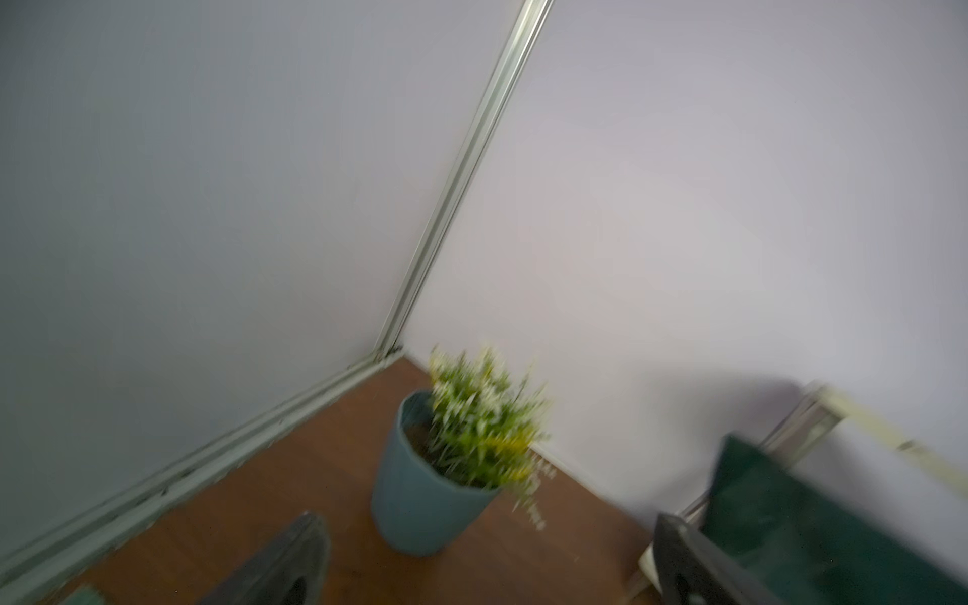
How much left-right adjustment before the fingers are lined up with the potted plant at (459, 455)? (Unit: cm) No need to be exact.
2 centimetres left
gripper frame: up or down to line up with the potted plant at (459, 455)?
down
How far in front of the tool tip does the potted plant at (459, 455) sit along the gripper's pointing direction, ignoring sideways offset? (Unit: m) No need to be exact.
0.16 metres
